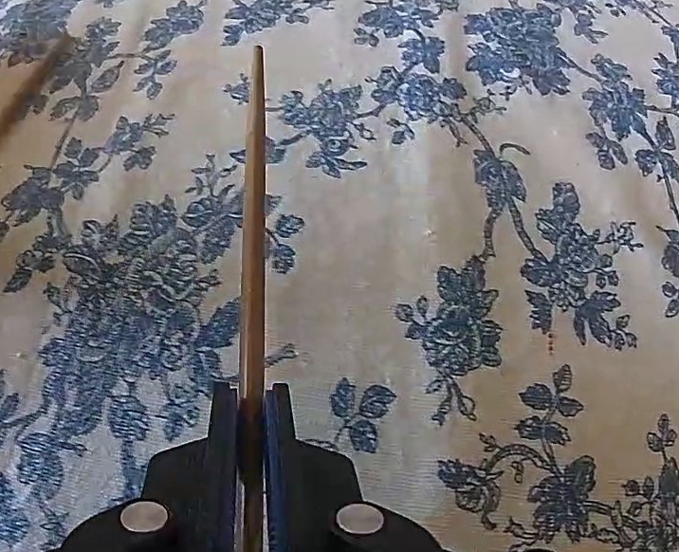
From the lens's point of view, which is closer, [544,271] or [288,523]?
[288,523]

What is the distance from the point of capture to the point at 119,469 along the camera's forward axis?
0.140 metres

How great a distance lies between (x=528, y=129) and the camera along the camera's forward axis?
20.5cm

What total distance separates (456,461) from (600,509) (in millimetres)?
44

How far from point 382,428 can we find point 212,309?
5.9cm

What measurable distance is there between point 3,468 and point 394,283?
0.125 m

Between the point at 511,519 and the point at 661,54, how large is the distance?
0.223m

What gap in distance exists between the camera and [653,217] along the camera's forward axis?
0.187 meters

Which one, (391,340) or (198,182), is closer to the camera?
(391,340)

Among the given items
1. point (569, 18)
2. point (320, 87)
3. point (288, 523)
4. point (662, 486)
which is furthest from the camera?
point (569, 18)

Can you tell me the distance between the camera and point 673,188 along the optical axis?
19.4 cm

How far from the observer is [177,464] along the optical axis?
0.093 metres

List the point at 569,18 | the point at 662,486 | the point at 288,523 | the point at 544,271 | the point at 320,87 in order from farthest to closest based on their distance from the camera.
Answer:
1. the point at 569,18
2. the point at 320,87
3. the point at 544,271
4. the point at 662,486
5. the point at 288,523

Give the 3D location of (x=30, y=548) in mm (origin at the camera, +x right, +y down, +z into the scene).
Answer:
(-78, 73, 126)

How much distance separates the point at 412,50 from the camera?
0.225m

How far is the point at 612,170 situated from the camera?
7.73 inches

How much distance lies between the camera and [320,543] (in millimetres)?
79

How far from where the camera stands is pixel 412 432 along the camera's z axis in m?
0.149

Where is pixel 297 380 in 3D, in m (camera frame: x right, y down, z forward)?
(-0.011, 0.028, 0.155)

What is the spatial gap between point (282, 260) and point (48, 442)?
8.6cm

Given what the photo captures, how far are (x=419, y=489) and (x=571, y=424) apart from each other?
4.7cm

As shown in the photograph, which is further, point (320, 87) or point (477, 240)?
point (320, 87)

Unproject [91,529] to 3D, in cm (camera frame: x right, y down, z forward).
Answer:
(-3.4, 3.6, 7.1)
